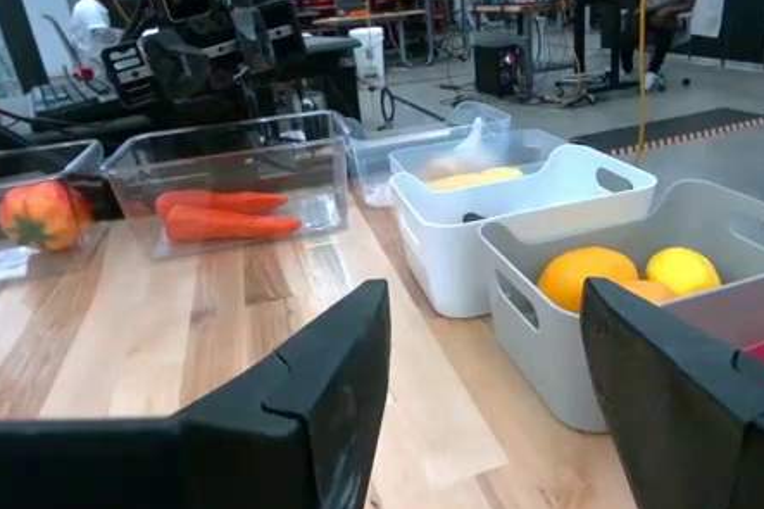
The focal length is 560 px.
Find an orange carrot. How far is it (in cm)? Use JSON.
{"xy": [194, 223], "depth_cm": 57.1}
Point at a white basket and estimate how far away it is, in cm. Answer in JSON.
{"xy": [582, 171], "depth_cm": 53.3}
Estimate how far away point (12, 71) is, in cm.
401.9
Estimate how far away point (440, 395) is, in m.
0.340
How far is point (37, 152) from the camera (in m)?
0.657
